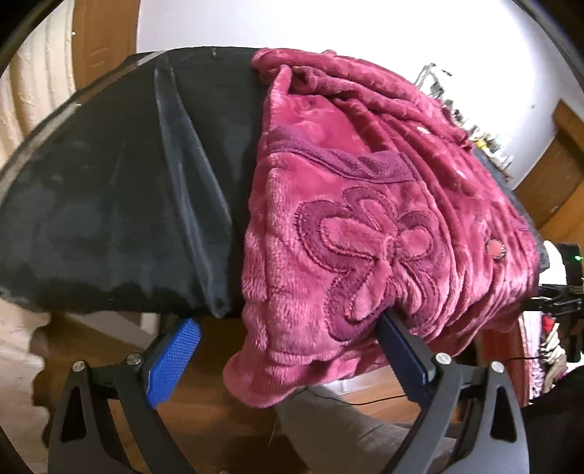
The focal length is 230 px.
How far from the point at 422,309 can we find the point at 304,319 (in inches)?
2.60

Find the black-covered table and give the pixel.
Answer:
[110, 204]

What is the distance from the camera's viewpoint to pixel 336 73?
0.239 m

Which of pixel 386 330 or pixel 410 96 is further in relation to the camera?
pixel 410 96

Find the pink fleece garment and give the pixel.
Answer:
(365,226)

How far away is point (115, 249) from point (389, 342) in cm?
16.0

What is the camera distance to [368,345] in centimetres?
11.1

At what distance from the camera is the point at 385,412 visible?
715 mm

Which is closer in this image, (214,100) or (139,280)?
(139,280)

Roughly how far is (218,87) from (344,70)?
0.176 metres

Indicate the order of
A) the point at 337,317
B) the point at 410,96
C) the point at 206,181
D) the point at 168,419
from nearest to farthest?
the point at 337,317 < the point at 206,181 < the point at 410,96 < the point at 168,419

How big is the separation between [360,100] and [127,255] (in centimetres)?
29.9

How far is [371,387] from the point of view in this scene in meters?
0.760

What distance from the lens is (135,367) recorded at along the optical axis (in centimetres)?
6.1

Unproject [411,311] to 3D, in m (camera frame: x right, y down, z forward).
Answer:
(0.063, 0.033, 0.101)

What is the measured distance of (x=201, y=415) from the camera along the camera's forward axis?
1.685 ft

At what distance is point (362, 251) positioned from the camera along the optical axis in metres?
0.103

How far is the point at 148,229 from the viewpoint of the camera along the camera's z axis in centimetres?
12.0

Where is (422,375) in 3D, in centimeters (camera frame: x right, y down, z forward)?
(4.9, 4.6, 6.2)
